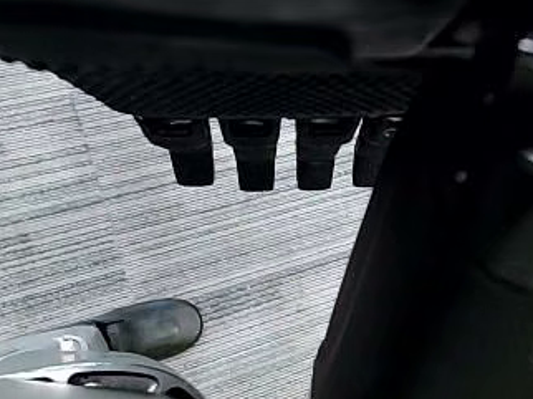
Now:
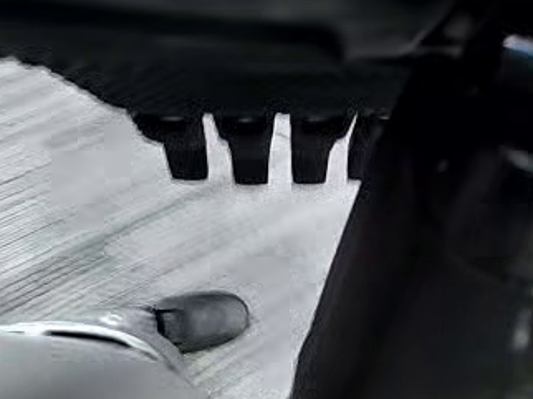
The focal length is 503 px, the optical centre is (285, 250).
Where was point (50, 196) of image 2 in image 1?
[219, 220]
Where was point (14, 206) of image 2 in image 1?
[186, 223]
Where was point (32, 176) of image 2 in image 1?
[206, 199]
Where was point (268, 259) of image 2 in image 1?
hidden
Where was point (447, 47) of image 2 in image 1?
on the gripper
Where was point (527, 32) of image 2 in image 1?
on the gripper
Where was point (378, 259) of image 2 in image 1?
on the gripper
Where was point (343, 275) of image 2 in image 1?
on the gripper
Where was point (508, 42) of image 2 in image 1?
on the gripper
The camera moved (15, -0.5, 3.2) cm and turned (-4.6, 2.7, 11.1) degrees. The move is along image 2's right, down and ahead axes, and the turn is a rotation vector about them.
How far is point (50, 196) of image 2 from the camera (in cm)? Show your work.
Same point in image 1: (219, 220)
Lens distortion: small
With the camera's turn undone = (219, 220) rotated by (4.6, -2.7, -11.1) degrees = (186, 195)
Shift in x = 186 - 50 = 136 px
Pixels from centre = 186 - 285 = -99 px
Depth = (focal length * move right - pixels from centre * move ahead) / shift = (503 * 15 - (-99) * 3.2) / 136 = (7545 - (-316.8)) / 136 = 7861.8 / 136 = 57.8 cm
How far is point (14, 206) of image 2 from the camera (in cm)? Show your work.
Same point in image 1: (186, 223)
Lens distortion: small
With the camera's turn undone = (186, 223) rotated by (4.6, -2.7, -11.1) degrees = (153, 204)
Shift in x = 153 - 14 = 139 px
Pixels from centre = 153 - 285 = -132 px
Depth = (focal length * move right - pixels from centre * move ahead) / shift = (503 * 15 - (-132) * 3.2) / 139 = (7545 - (-422.4)) / 139 = 7967.4 / 139 = 57.3 cm
